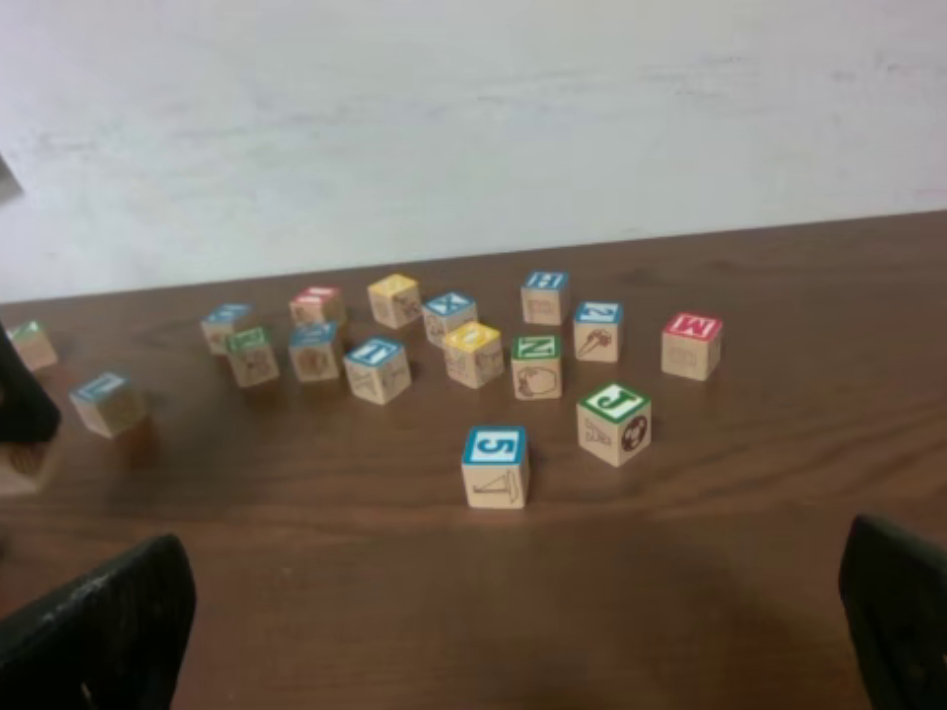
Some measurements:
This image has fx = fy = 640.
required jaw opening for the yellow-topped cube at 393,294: 3.9 cm
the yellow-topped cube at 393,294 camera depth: 49.7 cm
